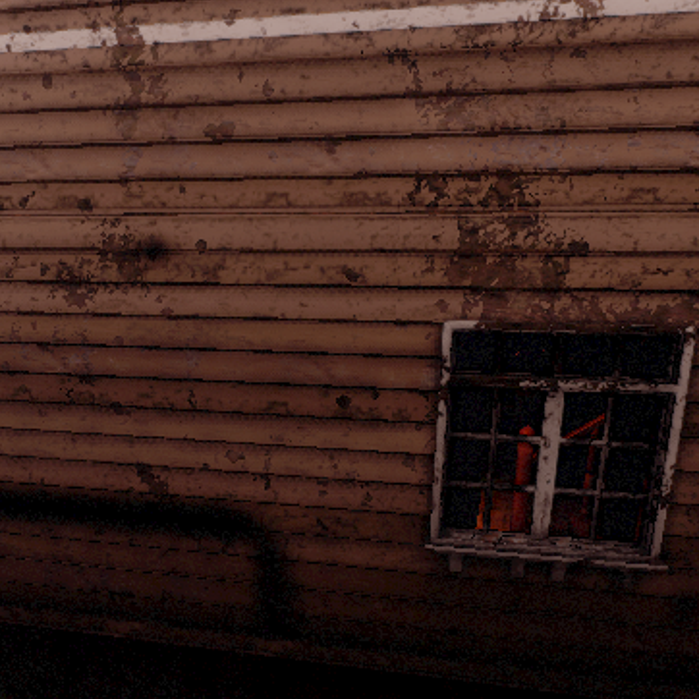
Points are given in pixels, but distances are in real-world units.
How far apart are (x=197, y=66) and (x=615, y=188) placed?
8.33ft

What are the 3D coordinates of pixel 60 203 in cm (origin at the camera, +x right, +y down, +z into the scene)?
(-193, -94, 411)

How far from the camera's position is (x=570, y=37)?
3.65 meters

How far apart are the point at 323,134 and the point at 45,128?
1822 mm

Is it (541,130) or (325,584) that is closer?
(541,130)

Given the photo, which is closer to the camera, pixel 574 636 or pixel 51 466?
pixel 574 636

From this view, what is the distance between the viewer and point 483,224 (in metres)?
3.81

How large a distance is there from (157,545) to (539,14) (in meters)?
4.11

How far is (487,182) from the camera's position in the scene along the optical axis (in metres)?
3.80

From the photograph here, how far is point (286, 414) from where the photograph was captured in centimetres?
411

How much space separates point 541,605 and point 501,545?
1.72 ft

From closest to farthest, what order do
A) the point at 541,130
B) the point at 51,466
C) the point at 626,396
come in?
the point at 541,130
the point at 626,396
the point at 51,466

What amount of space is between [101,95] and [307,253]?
1.63 m

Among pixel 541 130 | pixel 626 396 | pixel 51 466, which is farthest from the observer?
pixel 51 466

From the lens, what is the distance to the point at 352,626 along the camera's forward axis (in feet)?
14.0

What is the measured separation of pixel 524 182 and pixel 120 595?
4029 mm

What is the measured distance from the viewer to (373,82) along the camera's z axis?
12.4ft

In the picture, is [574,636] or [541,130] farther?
[574,636]

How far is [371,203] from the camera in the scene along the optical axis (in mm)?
3891

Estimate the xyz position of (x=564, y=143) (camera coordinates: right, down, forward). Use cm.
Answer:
(118, -112, 373)

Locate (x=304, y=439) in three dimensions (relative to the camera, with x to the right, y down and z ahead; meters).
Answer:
(-0.32, 0.63, 4.12)

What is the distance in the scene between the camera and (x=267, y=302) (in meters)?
4.03

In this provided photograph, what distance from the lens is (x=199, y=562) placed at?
435cm
